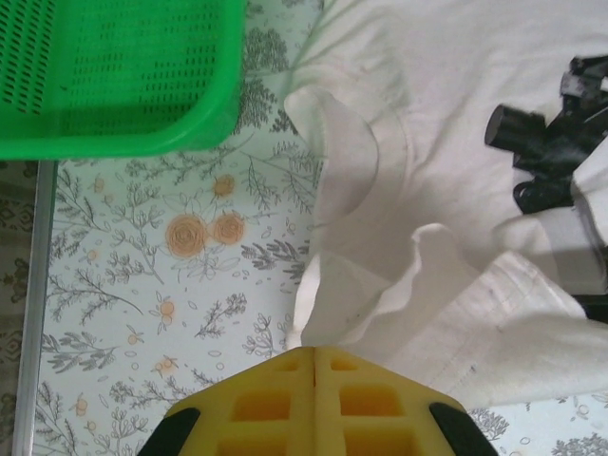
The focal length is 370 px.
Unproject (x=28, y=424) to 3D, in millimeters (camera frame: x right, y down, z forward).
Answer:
(-254, 178, 334)

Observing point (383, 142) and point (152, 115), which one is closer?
point (383, 142)

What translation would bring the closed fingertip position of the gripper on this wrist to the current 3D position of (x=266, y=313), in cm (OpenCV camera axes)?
(-3.6, 3.6, 21.4)

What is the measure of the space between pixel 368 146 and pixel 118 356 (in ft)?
0.938

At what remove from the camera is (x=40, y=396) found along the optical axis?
1.100 ft

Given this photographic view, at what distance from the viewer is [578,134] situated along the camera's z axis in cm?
27.9

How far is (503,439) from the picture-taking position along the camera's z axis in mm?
260

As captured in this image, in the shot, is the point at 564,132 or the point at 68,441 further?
the point at 68,441

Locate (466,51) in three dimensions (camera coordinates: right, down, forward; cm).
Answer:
(13.4, -14.8, 30.7)

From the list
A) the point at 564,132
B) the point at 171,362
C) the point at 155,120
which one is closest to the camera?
the point at 564,132

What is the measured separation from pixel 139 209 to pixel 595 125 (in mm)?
386

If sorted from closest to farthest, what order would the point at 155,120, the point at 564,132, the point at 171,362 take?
the point at 564,132 → the point at 171,362 → the point at 155,120

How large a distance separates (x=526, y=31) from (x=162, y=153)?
30.2cm

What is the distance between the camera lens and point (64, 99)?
373 millimetres

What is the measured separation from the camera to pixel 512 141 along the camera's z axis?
0.946 feet

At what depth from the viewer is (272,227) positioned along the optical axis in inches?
12.49

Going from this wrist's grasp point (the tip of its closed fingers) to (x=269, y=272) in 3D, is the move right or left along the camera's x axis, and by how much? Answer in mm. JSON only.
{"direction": "left", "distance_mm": 34}

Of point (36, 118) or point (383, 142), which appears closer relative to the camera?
point (383, 142)

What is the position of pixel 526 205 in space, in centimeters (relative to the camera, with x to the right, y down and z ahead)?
(16.8, -1.8, 28.1)

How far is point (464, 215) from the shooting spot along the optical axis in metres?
0.288

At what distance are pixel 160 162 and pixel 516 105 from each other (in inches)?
12.30

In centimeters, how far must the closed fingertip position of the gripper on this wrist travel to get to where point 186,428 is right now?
4.1

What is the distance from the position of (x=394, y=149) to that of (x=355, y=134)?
0.036m

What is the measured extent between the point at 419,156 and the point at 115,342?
0.310m

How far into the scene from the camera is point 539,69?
0.294 metres

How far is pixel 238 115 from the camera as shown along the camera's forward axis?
338 millimetres

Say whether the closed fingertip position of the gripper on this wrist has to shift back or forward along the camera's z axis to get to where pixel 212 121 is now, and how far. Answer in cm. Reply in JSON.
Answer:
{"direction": "forward", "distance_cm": 15.0}
